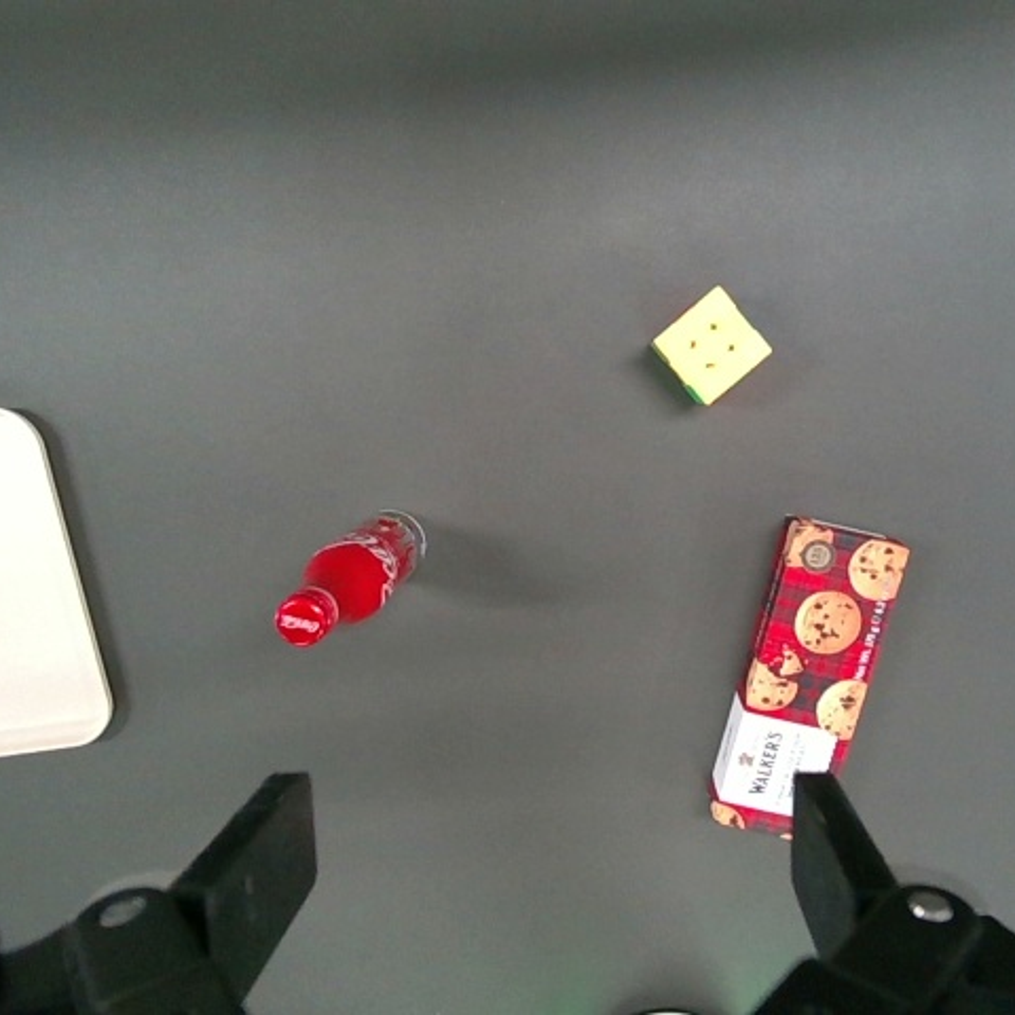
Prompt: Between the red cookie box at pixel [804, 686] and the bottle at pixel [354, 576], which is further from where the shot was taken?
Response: The red cookie box.

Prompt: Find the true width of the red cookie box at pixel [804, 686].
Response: About 8.8 cm.

